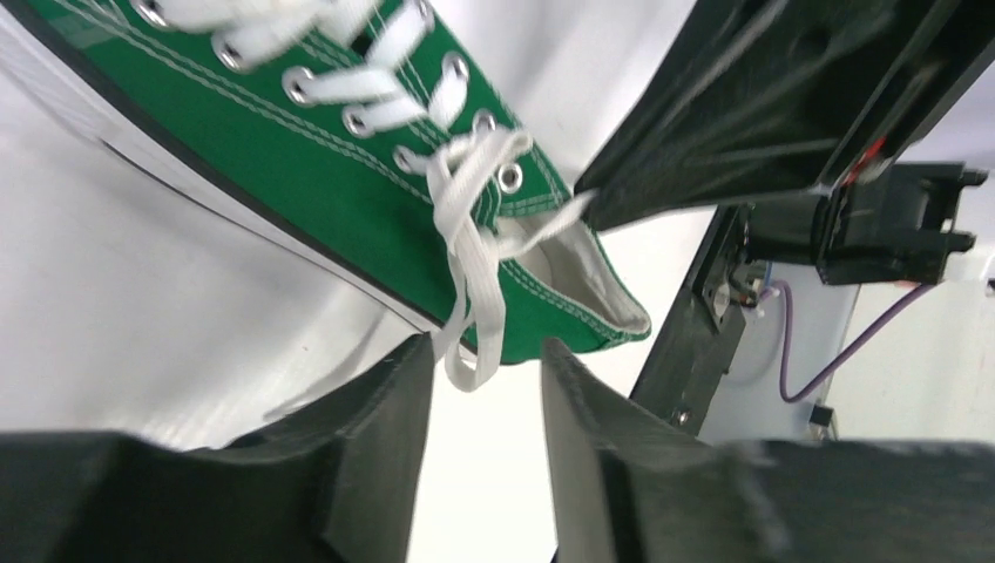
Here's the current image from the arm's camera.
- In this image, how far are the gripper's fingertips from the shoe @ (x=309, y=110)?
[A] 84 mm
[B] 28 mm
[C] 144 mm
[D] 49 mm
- A
